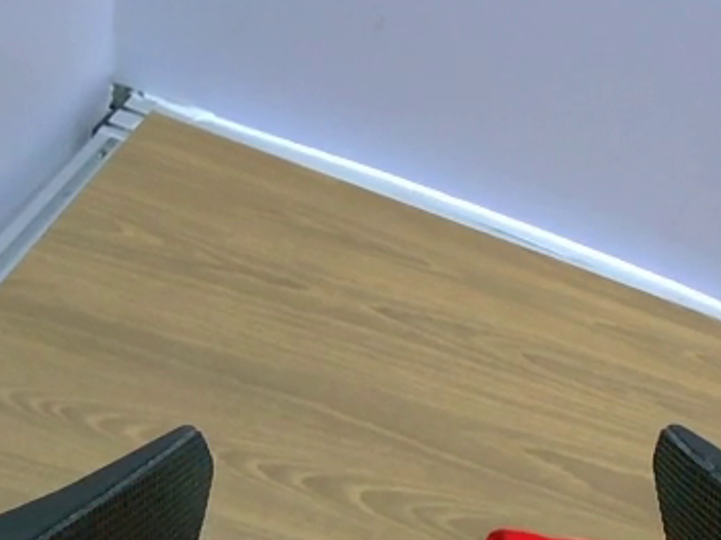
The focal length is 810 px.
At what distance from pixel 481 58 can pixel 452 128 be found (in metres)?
0.067

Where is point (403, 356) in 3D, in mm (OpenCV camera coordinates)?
(32, 62, 577)

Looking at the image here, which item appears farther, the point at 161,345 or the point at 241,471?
the point at 161,345

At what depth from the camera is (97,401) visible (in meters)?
0.489

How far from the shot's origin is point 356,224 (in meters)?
0.679

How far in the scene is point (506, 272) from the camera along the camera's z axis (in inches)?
26.98

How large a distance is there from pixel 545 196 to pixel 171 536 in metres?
0.638

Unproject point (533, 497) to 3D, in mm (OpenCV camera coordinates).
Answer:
(113, 150, 509)

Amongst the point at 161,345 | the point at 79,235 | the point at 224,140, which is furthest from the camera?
the point at 224,140

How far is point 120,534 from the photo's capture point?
4.47 inches

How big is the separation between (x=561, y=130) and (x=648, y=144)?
75 millimetres

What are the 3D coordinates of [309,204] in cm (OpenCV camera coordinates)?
(-4.1, -5.3, 68.4)

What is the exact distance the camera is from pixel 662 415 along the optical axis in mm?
601

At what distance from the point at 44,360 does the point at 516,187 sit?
0.420m

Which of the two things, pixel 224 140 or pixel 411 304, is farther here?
pixel 224 140

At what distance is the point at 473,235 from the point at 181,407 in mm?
319

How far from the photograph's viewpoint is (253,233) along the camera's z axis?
2.097 ft

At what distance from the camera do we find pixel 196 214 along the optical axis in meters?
0.638

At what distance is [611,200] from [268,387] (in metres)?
0.368

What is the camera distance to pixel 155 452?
5.23 inches

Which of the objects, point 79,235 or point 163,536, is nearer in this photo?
point 163,536

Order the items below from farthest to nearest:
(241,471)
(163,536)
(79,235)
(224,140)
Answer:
1. (224,140)
2. (79,235)
3. (241,471)
4. (163,536)

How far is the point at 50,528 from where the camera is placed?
99 millimetres
